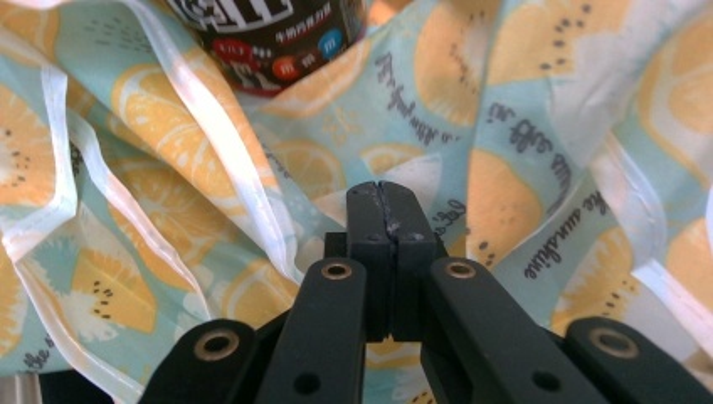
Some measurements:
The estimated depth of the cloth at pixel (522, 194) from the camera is 9 cm.
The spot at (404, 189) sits 10 cm from the camera.
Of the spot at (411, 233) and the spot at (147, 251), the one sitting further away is the spot at (147, 251).
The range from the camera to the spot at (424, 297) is 7 cm.
